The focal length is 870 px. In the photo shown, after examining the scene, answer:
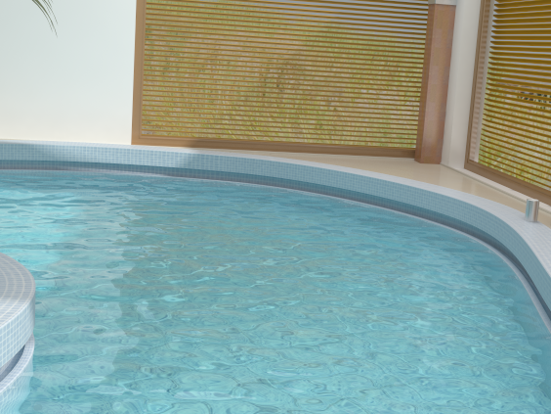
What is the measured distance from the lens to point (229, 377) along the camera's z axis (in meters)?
4.65

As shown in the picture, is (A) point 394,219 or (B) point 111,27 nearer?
(A) point 394,219

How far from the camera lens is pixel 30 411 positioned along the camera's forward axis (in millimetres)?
4094

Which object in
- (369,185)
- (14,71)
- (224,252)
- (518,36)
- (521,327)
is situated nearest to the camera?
(521,327)

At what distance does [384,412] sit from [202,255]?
3.16 meters

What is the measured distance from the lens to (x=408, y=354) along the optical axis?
5154 mm

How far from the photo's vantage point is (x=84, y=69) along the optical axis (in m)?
11.6

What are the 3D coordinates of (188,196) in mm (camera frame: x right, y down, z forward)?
(-990, -123, 9864)

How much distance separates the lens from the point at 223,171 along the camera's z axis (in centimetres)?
1110

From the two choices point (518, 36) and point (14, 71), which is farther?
point (14, 71)

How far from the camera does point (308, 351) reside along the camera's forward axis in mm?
5102

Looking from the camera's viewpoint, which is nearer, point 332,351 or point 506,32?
point 332,351

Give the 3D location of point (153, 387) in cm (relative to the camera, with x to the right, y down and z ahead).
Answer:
(-62, 92, 446)

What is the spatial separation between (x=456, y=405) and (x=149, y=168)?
7.36 meters

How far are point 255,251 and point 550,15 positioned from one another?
4.97 m

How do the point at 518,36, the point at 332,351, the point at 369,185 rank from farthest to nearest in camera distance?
the point at 518,36
the point at 369,185
the point at 332,351

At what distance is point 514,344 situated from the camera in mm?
5462

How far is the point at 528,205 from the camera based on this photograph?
7.80 m

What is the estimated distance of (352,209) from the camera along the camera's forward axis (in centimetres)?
967

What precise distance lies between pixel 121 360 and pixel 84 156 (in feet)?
21.6

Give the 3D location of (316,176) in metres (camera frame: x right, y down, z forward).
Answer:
(0.49, -0.37, 10.50)

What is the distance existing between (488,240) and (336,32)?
502cm

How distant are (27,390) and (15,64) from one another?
792cm
